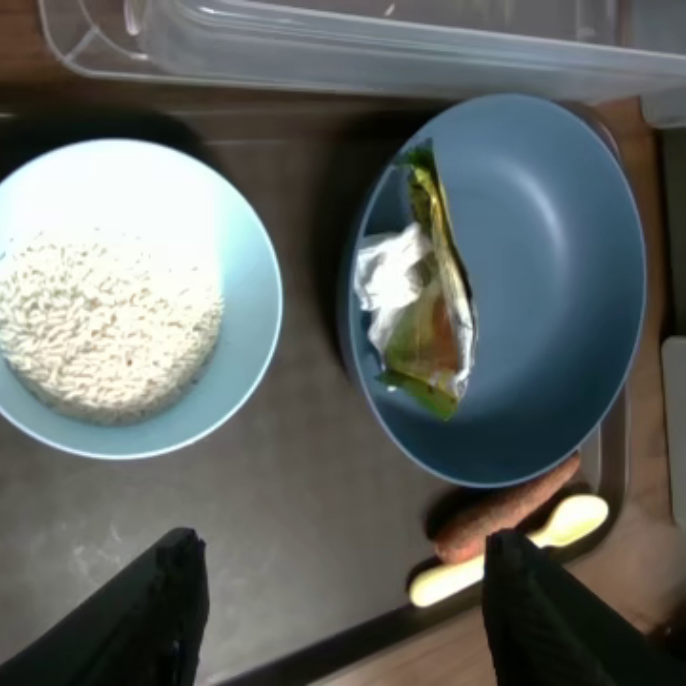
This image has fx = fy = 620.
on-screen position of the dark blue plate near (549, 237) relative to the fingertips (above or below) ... Above.
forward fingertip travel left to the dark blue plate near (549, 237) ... 11.6 inches.
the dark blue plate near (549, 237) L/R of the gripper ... Right.
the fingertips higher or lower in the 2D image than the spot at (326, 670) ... Higher.
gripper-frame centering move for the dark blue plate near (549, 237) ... Right 5.0 inches, down 1.4 inches.
